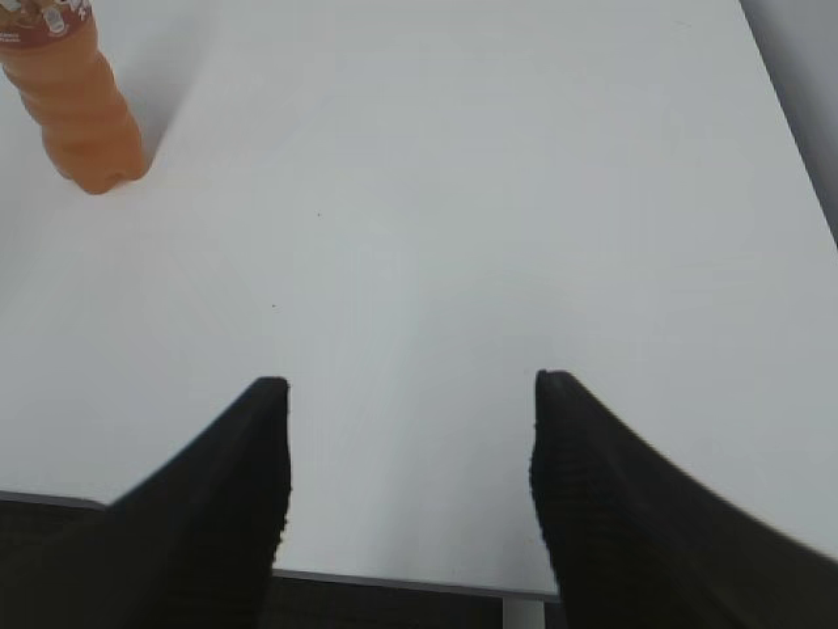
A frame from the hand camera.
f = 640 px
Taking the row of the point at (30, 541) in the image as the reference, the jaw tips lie above it.
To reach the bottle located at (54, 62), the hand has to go left.
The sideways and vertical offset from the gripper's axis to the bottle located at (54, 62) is 20.3 cm left and 3.8 cm up.
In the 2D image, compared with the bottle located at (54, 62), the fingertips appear lower.
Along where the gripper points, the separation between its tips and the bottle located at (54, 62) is 30.2 cm.
